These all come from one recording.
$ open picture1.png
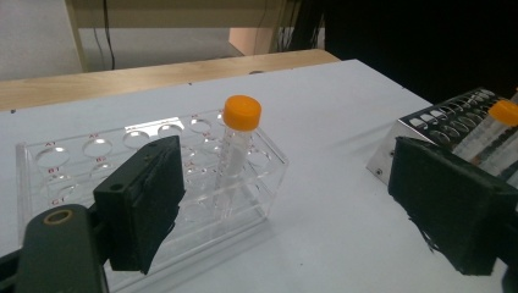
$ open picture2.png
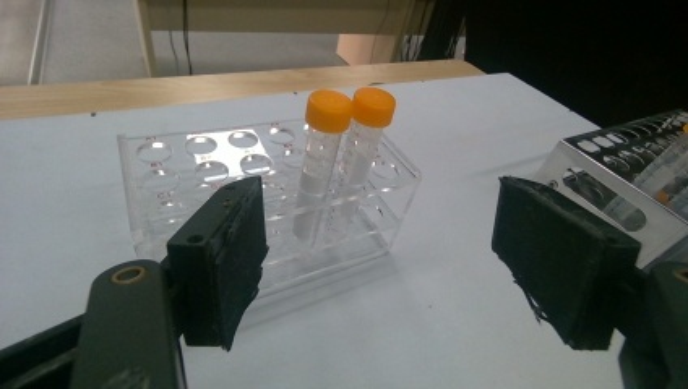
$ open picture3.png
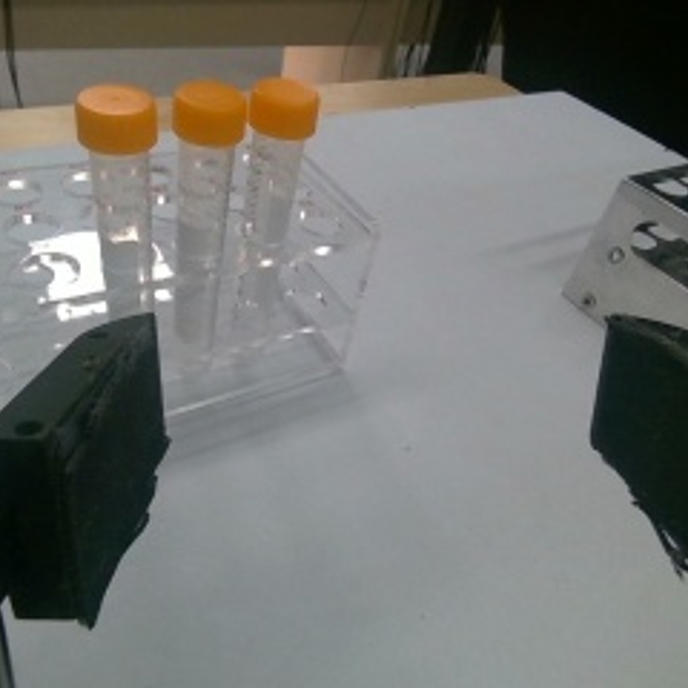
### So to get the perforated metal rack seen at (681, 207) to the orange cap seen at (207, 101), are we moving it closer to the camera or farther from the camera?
closer

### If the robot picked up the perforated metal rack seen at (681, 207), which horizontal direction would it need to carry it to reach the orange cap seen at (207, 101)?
left

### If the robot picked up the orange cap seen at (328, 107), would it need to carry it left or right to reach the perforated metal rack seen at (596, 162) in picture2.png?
right

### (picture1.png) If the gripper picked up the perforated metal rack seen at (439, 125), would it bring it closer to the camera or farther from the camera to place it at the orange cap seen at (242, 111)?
closer

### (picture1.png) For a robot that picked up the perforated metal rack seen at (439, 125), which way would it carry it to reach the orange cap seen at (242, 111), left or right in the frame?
left

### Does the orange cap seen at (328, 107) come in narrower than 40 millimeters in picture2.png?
yep

